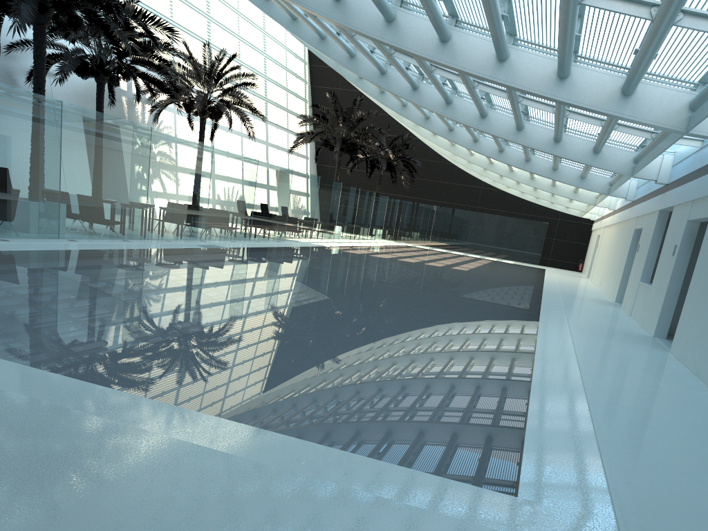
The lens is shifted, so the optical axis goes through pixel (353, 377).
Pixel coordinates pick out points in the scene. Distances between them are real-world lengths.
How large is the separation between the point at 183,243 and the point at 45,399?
41.7 feet

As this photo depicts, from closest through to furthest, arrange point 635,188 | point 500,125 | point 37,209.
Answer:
1. point 37,209
2. point 500,125
3. point 635,188

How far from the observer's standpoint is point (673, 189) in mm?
13245

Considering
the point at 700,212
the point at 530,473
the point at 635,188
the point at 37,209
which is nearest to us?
the point at 530,473

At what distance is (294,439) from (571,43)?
655 centimetres

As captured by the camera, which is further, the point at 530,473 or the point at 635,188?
the point at 635,188

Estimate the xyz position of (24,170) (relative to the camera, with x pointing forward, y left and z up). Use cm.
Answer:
(1124, 614, 386)

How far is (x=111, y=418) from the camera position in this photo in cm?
379

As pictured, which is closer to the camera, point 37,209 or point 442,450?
point 442,450

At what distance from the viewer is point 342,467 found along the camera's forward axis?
3652 mm

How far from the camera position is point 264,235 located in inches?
837

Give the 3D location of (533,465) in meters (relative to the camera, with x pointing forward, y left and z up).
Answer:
(4.20, -1.25, -0.61)

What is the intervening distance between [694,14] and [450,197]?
3470 cm

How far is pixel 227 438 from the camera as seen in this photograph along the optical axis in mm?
3793

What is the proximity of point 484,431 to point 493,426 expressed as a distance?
0.21 metres

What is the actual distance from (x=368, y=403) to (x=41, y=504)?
2.80 meters

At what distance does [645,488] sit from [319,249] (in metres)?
18.9

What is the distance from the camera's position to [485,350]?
26.4 feet

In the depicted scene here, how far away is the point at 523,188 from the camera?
105 ft

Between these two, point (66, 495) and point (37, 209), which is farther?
point (37, 209)

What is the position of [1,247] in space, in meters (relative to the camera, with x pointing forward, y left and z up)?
(10.28, 6.01, 2.23)

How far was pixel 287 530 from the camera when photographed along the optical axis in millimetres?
2791

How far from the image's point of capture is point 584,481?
158 inches
